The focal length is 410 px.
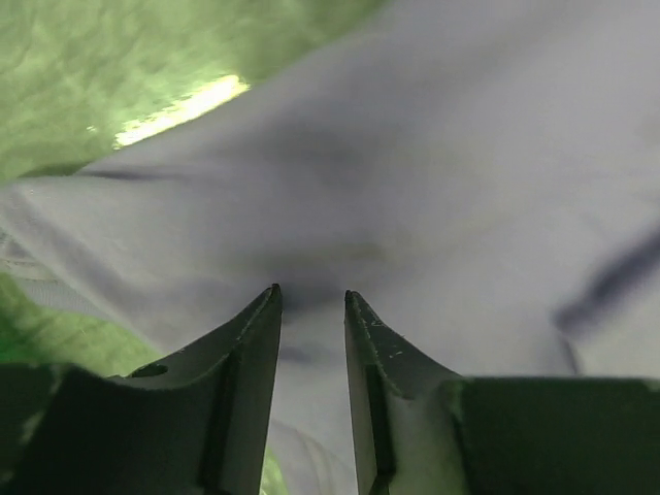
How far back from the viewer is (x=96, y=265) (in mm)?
151

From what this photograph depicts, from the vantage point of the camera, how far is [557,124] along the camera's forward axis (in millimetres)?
146

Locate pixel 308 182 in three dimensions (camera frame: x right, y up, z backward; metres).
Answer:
(-0.007, 0.025, -0.146)

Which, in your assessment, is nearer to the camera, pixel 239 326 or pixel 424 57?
pixel 239 326

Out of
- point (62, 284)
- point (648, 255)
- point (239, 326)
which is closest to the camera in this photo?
point (239, 326)

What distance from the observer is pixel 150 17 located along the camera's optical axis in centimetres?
12.0

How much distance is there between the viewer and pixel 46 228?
143 mm

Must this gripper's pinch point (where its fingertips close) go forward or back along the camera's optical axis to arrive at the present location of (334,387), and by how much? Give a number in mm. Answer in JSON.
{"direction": "forward", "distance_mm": 37}

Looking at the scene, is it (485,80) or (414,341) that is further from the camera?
(414,341)

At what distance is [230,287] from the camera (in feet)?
0.524

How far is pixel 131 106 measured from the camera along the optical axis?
130 millimetres

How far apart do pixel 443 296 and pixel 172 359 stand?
12.0cm

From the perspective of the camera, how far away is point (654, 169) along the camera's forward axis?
15.7 cm

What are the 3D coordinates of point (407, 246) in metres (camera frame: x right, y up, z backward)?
(0.031, 0.001, -0.160)

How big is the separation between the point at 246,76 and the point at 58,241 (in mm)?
91

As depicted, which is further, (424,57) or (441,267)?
(441,267)

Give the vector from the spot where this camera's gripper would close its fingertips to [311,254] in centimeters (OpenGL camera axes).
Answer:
(-0.1, 1.6, -0.8)

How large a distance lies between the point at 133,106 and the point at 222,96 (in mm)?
29

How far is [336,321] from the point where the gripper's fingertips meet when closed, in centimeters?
2.7

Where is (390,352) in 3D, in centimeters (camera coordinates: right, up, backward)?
(1.3, -2.2, -8.8)

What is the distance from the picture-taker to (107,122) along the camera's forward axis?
131mm

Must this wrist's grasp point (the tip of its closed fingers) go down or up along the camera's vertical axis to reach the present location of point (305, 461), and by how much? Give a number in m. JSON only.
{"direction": "down", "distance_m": 0.090}

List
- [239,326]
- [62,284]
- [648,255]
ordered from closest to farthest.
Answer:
[239,326] < [62,284] < [648,255]

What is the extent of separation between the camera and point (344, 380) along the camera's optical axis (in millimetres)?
185

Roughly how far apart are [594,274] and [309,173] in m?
0.132

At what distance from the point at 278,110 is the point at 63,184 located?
0.078 meters

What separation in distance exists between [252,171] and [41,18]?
0.245ft
